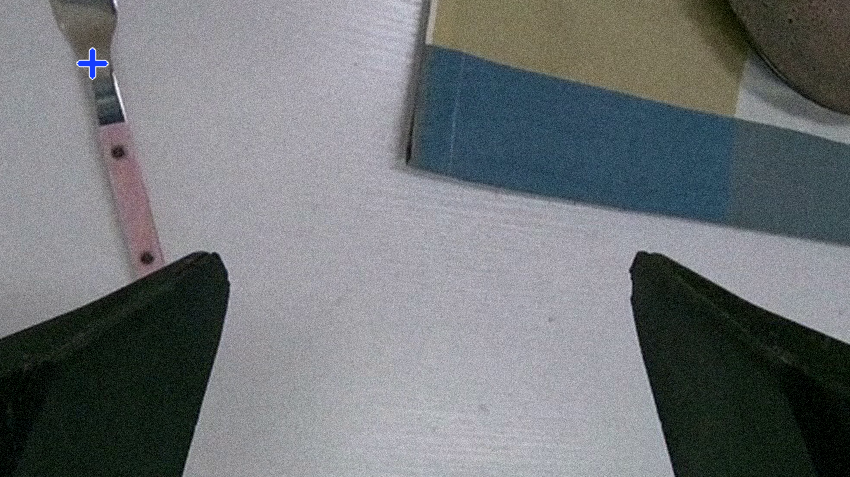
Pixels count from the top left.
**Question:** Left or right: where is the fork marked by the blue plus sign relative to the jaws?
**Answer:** left

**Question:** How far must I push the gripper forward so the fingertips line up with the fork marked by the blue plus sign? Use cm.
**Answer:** 13.7

